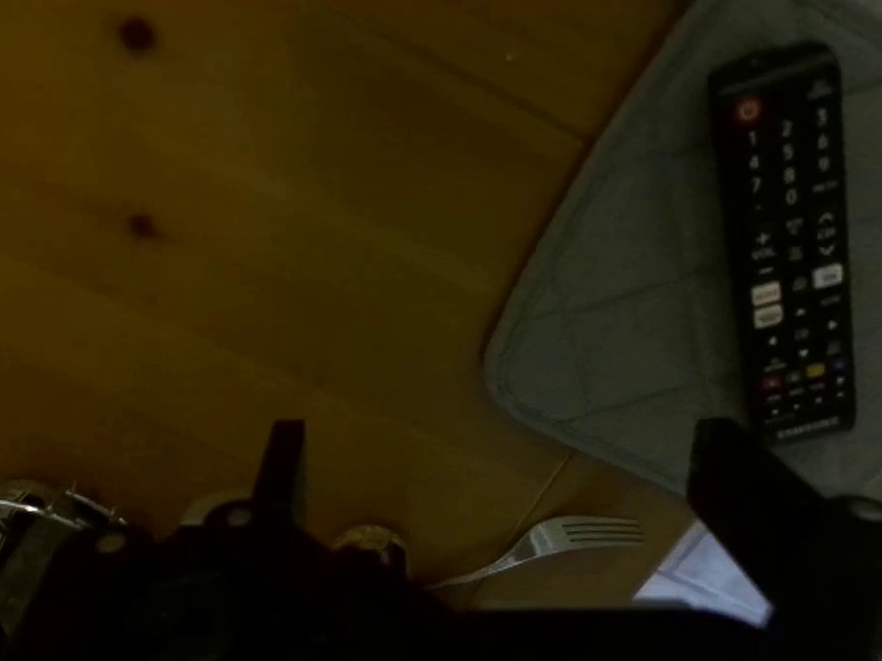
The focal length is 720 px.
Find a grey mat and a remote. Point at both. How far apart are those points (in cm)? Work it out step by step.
Grey mat: at (618, 329), depth ≈ 31.8 cm
Remote: at (789, 241), depth ≈ 27.2 cm
Difference in the image plane ≈ 5.8 cm
Depth difference = 31.8 − 27.2 = 4.6 cm
Straight-line distance = √(difference in the image plane² + depth difference²) = √(5.8² + 4.6²) = 7.4 cm
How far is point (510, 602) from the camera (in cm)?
40.0
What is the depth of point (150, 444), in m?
0.36
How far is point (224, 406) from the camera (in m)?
0.35
